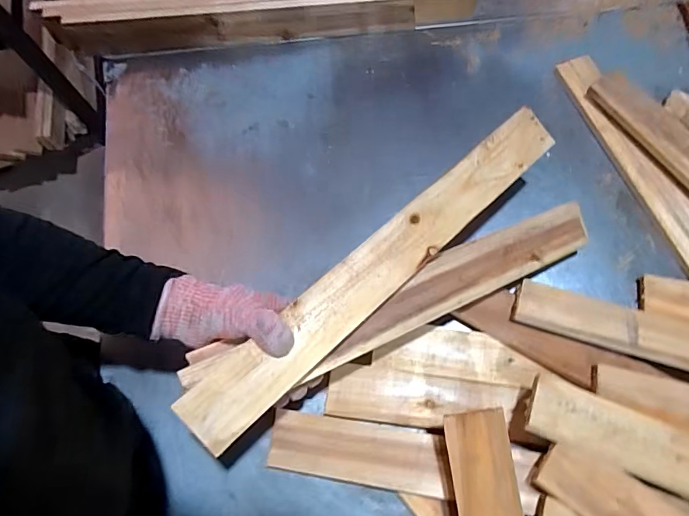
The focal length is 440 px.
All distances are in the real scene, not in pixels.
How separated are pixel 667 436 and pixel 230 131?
0.66 m

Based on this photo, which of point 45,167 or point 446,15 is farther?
point 45,167

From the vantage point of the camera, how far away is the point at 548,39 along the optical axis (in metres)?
0.67

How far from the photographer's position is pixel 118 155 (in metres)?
0.65

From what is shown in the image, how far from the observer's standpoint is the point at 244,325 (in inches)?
15.83

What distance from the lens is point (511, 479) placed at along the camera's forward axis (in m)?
0.39

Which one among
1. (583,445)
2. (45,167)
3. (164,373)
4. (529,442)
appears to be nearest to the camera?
(583,445)

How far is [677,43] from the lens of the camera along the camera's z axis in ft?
2.14

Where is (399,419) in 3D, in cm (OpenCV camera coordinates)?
(6.5, 18.4, 48.9)

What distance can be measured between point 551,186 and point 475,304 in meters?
0.22

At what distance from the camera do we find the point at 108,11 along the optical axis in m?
0.68

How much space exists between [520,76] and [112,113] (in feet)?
1.99

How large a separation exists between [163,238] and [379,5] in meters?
0.46

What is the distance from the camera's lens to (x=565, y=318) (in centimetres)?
47.9

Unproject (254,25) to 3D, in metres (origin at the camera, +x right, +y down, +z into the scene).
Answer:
(-0.131, -0.351, 0.688)

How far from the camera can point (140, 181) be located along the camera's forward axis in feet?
2.08

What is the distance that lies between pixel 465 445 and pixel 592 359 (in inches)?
7.43

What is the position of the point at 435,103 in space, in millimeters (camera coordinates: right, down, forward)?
(141, -235, 657)

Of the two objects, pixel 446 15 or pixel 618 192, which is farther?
pixel 446 15

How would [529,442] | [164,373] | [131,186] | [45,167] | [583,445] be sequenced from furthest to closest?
1. [45,167]
2. [131,186]
3. [164,373]
4. [529,442]
5. [583,445]

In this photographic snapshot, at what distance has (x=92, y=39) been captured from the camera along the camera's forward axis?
680 millimetres

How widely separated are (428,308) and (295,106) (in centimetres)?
37.7

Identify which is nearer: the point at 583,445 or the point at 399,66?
the point at 583,445
